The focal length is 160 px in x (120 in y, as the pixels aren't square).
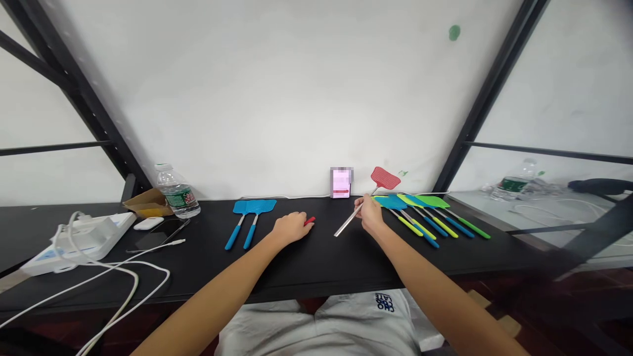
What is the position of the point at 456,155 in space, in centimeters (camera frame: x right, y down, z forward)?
(52.5, -11.9, 60.7)

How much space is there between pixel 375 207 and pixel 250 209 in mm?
411

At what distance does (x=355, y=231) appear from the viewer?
0.448 m

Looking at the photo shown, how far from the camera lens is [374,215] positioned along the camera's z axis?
366 millimetres

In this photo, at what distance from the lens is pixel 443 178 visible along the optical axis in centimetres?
66.2

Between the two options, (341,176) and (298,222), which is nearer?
(298,222)

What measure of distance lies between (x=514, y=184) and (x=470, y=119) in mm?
382

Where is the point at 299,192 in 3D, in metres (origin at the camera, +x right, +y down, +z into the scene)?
(-0.082, 0.073, 0.620)

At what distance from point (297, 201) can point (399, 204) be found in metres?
0.383

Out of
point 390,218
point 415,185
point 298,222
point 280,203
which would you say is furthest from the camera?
point 415,185

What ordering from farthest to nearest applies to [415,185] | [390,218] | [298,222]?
[415,185] > [390,218] > [298,222]

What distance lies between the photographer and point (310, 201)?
2.052 feet

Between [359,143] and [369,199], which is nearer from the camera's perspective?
[369,199]

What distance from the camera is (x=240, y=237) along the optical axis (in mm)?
407

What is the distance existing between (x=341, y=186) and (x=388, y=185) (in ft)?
0.630

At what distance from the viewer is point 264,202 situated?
59.8 centimetres

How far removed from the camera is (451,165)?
0.629 meters

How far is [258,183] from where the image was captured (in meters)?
0.594

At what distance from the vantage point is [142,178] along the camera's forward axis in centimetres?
55.7

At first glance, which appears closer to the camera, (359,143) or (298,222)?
(298,222)

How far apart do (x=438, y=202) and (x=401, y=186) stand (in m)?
0.153

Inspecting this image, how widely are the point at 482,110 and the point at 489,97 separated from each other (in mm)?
47

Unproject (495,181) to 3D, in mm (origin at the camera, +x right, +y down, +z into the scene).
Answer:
(822, 19, 740)
